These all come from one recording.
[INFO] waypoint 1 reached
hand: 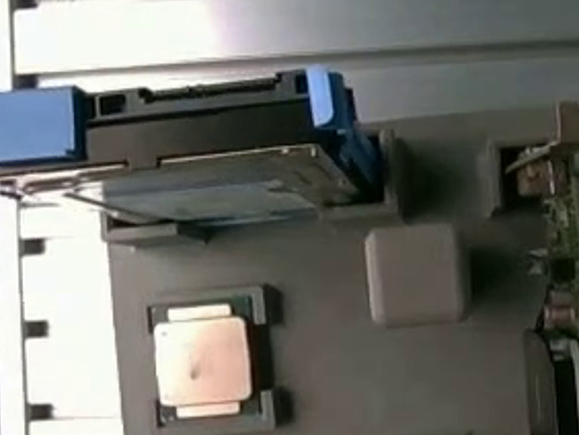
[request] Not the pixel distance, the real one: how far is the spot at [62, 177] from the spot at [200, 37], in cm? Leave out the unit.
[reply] 17.4
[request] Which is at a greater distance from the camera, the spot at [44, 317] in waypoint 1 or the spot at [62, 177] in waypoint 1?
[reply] spot at [44, 317] in waypoint 1
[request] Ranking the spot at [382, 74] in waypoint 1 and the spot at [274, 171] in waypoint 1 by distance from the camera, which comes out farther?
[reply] spot at [382, 74] in waypoint 1
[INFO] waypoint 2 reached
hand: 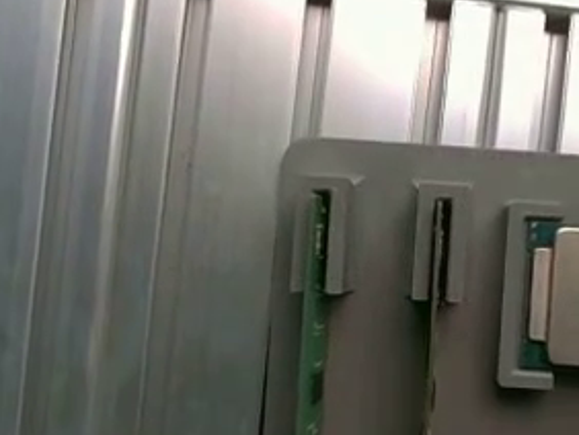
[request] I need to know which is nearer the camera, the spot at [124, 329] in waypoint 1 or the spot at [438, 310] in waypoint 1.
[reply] spot at [438, 310] in waypoint 1
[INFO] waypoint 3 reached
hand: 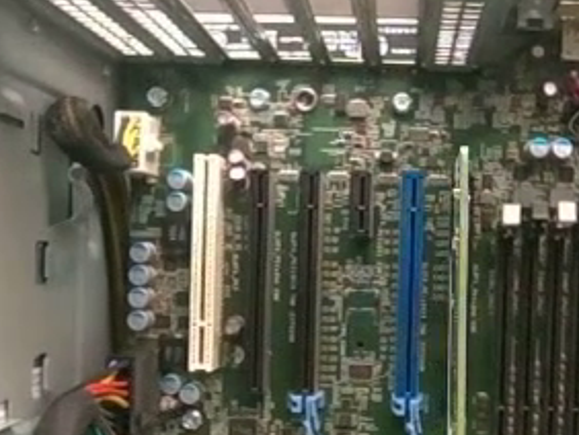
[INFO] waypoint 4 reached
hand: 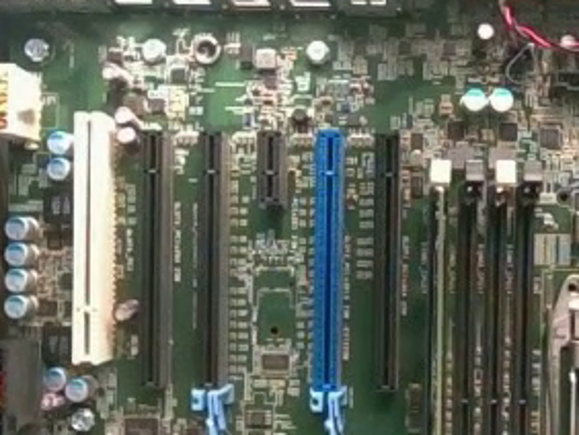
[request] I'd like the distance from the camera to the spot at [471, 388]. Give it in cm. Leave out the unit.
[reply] 27.8
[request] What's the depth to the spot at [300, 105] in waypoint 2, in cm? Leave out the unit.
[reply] 27.6
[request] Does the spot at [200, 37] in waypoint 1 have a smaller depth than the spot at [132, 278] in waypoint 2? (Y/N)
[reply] N
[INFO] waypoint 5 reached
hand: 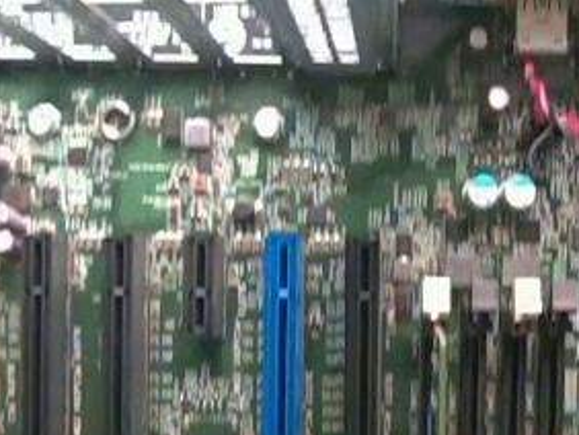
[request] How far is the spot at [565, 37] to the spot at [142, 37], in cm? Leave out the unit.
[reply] 10.1
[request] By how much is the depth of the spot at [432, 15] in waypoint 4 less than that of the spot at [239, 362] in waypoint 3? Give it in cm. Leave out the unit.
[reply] 4.5
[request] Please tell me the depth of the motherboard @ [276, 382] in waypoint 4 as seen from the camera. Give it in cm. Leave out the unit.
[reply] 29.2
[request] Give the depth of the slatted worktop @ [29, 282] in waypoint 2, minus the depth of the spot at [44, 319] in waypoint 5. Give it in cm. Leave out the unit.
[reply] 7.1
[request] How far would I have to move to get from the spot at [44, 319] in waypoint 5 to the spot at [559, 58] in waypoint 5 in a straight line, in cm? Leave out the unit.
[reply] 14.5
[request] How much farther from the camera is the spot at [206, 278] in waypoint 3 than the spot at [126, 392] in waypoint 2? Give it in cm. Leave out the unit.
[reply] 4.9
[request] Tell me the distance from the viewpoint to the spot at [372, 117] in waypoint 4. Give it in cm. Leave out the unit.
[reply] 29.2
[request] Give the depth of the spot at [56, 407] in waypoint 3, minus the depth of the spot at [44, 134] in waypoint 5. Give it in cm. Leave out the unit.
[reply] 5.7
